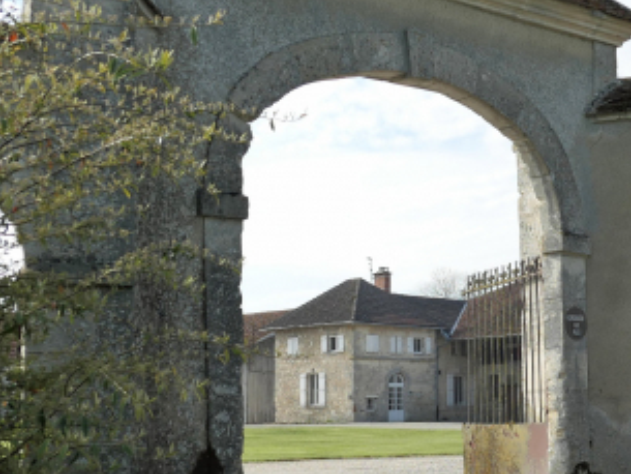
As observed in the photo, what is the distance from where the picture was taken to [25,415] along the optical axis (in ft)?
9.70

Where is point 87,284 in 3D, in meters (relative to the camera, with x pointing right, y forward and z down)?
(-0.78, 3.53, 0.17)

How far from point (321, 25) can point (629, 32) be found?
3.51m

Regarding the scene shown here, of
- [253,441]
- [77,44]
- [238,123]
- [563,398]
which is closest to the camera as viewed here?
[77,44]

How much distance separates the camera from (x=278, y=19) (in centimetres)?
782

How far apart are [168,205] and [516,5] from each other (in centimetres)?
405

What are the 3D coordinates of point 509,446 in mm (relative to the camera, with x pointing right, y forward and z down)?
(1960, 9703, 2108)

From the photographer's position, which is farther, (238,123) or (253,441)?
(253,441)

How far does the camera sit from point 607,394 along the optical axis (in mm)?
8993

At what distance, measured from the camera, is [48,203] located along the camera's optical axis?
3441 millimetres

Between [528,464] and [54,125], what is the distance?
6.96m

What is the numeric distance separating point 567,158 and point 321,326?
34.3 meters

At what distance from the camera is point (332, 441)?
85.2ft

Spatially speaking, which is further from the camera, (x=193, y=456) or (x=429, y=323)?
(x=429, y=323)

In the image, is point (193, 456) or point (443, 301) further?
point (443, 301)

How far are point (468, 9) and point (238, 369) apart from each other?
163 inches

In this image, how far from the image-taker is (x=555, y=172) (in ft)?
29.9

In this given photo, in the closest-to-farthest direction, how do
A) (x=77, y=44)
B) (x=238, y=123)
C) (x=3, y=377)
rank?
(x=3, y=377), (x=77, y=44), (x=238, y=123)

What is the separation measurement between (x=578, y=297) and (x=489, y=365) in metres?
1.59

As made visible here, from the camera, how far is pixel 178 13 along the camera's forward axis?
7.32 metres

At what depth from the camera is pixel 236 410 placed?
6853 millimetres

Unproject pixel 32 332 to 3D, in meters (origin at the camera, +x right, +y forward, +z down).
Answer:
(-0.89, 3.26, 0.31)

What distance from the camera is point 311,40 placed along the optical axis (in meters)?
7.94
